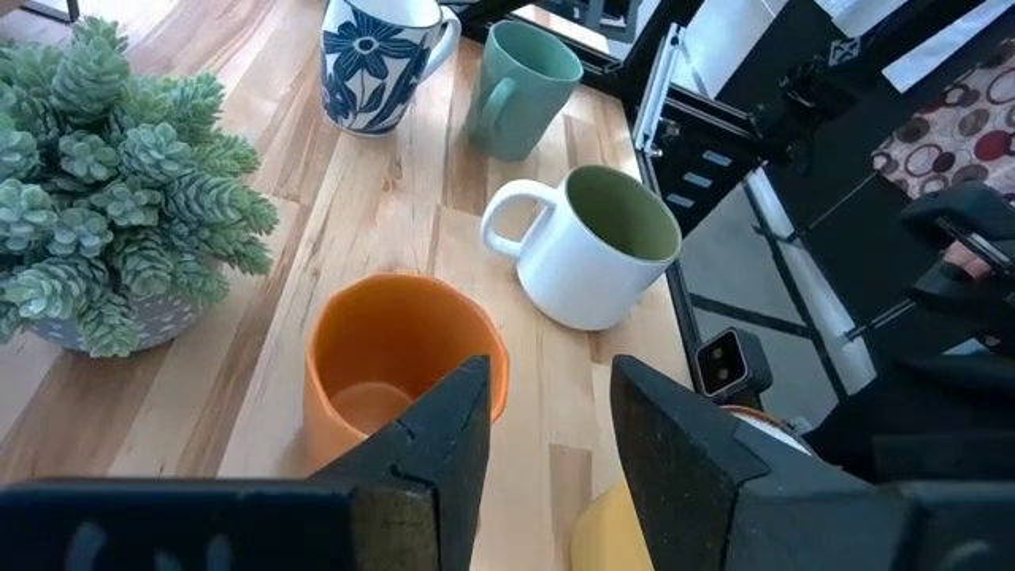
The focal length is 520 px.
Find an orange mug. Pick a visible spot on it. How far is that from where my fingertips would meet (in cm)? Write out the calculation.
Where the fingertips would meet: at (558, 379), depth: about 11.0 cm
Orange mug: at (400, 368), depth: about 29.3 cm
Ahead = object depth - fingertip depth = 29.3 - 11.0 = 18.3 cm
Right of the fingertips: about -7.3 cm
Down from the fingertips: about 2.6 cm
Distance = sqrt(ahead^2 + right^2 + down^2) = sqrt(18.3^2 + (-7.3)^2 + 2.6^2) = 19.9 cm
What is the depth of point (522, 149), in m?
0.498
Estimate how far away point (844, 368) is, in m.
2.098
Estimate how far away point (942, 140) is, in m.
1.849
